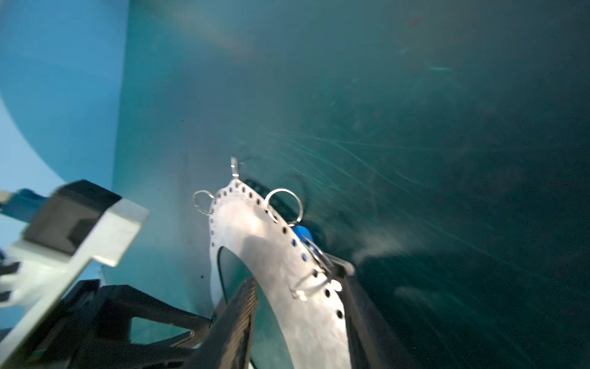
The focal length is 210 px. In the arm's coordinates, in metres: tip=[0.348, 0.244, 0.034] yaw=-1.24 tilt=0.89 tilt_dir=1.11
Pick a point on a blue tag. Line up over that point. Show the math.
Blue tag: pixel (301, 231)
Where the gripper would land: (317, 275)
Offset right in the image ≈ -0.012 m
Offset up in the image ≈ 0.020 m
Image right, in the arm's axes = (cos(yaw), sin(yaw)) = (cos(-1.24), sin(-1.24)) = (0.325, -0.946)
Image up, in the arm's axes = (-sin(yaw), cos(yaw)) = (0.946, 0.325)
Move = offset right × image right + offset up × image up = -0.012 × (0.325, -0.946) + 0.020 × (0.946, 0.325) = (0.015, 0.018) m
Target = tip + move = (0.348, 0.244) + (0.015, 0.018) = (0.363, 0.262) m
Length of the move = √(0.015² + 0.018²) = 0.023 m
Lined up already (within 0.02 m)? 0.023 ≥ 0.02, so no
